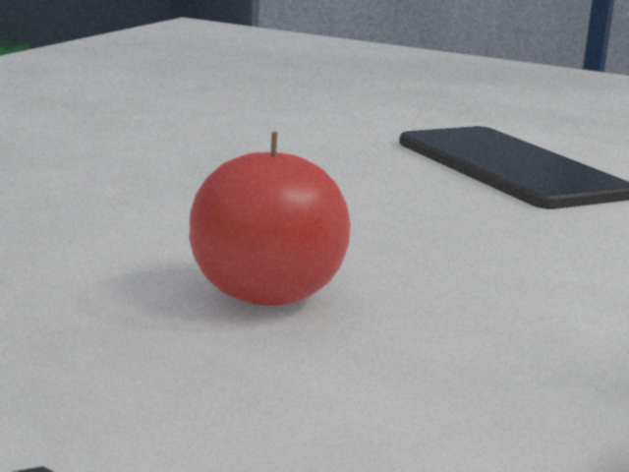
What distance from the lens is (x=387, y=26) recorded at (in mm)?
3166

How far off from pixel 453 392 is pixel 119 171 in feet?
1.01

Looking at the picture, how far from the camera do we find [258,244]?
0.45m

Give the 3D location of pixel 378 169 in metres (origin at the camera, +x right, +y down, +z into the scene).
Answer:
(0.039, -0.040, 0.698)

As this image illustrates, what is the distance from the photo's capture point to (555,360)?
447 mm

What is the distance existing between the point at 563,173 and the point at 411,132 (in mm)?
118

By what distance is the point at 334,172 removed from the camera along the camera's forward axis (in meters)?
0.69

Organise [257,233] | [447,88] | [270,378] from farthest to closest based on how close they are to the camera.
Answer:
1. [447,88]
2. [257,233]
3. [270,378]

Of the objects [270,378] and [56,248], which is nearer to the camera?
[270,378]

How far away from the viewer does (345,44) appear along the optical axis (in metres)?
1.13

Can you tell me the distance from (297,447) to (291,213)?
0.11 m

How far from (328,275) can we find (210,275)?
48 millimetres

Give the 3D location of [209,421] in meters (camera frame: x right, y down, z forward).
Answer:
(-0.035, 0.062, 0.383)

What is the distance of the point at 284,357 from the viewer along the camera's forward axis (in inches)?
17.11

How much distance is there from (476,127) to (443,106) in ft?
0.33

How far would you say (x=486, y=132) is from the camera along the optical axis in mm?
774

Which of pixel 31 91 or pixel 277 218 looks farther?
pixel 31 91

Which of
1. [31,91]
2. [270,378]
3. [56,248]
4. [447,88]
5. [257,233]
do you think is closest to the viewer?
[270,378]

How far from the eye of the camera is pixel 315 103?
865 mm

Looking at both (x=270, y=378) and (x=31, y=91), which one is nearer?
(x=270, y=378)

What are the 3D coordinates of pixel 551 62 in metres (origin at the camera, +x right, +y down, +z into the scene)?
(0.731, -0.534, 3.528)

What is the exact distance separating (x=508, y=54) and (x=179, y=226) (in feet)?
9.77

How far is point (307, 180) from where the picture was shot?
45.9 cm
